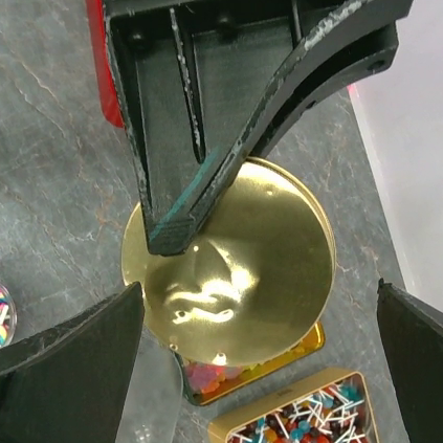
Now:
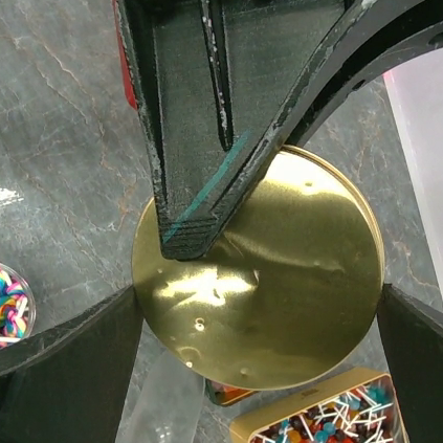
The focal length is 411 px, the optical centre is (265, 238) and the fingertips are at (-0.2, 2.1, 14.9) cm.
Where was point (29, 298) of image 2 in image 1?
[10, 306]
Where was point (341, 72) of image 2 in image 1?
[293, 97]
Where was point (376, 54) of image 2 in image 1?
[322, 81]
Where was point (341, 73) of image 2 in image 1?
[293, 98]
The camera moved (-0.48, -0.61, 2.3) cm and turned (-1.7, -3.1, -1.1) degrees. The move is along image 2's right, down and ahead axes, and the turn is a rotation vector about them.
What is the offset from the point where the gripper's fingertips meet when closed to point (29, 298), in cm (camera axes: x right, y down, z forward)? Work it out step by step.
Same point in image 1: (10, 306)
Lens distortion: small, but the point shifts too little to triangulate reliably
Estimated depth ≈ 32.5 cm
Right of the camera = (x - centre x) · depth / focal length = (29 - 265) · 32.5 / 411 = -18.7 cm
Down from the camera = (y - centre y) · depth / focal length = (298 - 238) · 32.5 / 411 = 4.7 cm
From the fingertips = (right, down, depth) - fingertips = (-18.7, 4.7, 32.5) - (-0.2, 2.1, 14.9) = (-18.5, 2.6, 17.6) cm
Between the fingers? no
